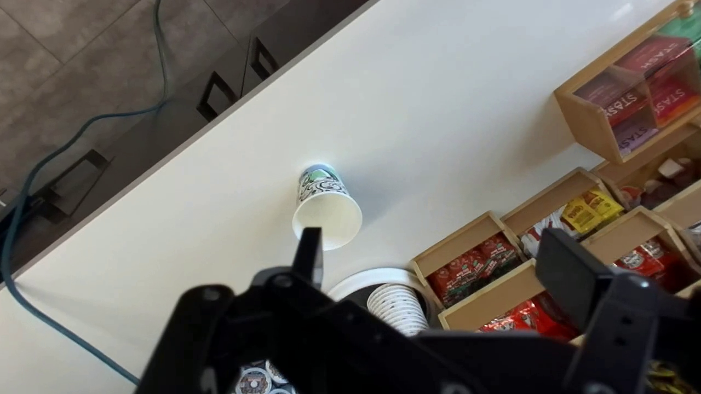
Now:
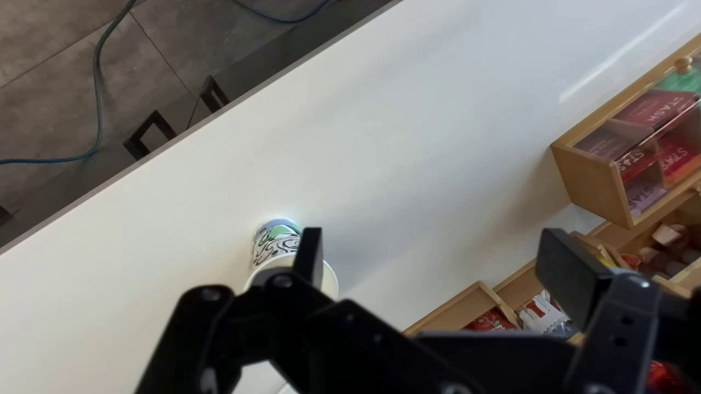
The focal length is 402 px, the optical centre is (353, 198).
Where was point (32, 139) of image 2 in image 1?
[112, 93]
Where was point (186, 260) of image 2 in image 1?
[250, 197]
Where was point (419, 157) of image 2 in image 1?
[432, 109]
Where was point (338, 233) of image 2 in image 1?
[364, 173]
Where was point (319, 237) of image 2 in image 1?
on the gripper
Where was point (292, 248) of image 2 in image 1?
[326, 188]
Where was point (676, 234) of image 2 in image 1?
[679, 167]
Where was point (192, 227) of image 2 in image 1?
[253, 173]
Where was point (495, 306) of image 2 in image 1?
[500, 231]
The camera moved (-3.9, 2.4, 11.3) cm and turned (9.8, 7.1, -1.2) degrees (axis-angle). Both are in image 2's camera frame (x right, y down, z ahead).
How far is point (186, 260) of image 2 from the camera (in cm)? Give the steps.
In image 1: (250, 197)
Lens distortion: small
With the camera's turn undone = (250, 197) rotated by (-9.8, -7.1, 1.2) degrees = (192, 265)
Disparity in x = 192 − 186 = 6 px, too small to triangulate
Estimated depth ≈ 44.8 cm
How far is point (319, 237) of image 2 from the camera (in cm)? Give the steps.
In image 1: it moves with the camera, so can't triangulate
Estimated depth ≈ 14.8 cm
